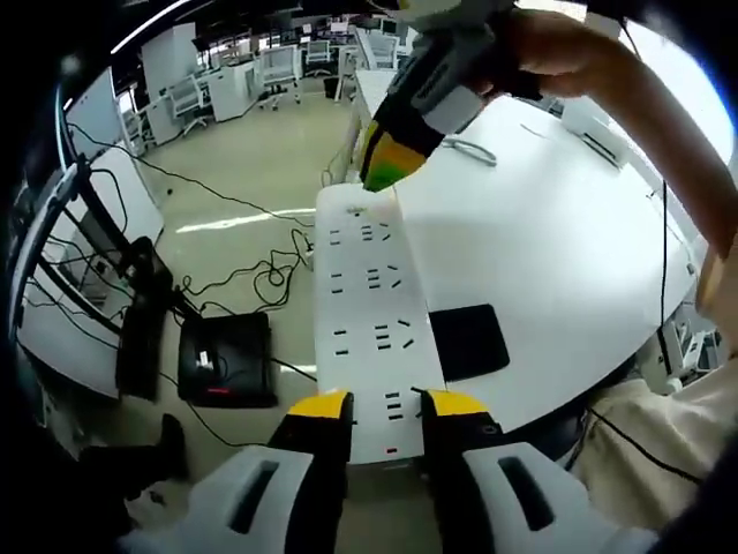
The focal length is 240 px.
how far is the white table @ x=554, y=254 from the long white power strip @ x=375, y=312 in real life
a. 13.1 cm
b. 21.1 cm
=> b
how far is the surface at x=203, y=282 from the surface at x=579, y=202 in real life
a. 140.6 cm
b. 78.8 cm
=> a
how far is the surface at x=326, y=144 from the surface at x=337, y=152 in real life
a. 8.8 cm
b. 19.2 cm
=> b
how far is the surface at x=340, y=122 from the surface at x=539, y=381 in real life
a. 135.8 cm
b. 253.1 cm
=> b
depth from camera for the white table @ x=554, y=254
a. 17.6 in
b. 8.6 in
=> b
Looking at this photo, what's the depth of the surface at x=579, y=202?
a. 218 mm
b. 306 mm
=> b
